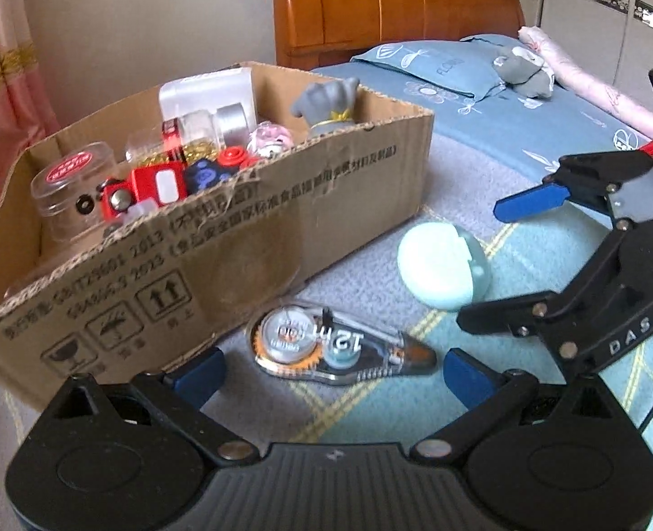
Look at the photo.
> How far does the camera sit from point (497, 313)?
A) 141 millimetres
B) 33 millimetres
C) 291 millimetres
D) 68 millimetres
A)
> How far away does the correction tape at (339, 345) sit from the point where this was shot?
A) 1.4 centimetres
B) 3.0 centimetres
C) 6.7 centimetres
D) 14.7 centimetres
D)
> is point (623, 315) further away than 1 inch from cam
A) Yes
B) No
A)
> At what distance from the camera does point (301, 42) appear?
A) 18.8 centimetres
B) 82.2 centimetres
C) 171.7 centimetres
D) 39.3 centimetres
B)
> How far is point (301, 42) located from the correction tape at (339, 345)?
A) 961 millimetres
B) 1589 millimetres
A)
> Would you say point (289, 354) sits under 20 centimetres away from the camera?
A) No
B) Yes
B)
